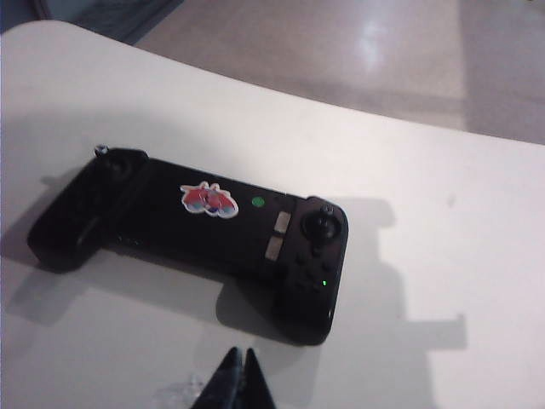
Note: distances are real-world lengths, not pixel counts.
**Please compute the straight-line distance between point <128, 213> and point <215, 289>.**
8.7 cm

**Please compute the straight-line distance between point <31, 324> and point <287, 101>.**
33.1 cm

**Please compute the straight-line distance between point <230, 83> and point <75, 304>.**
30.5 cm

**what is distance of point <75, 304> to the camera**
27.6 cm

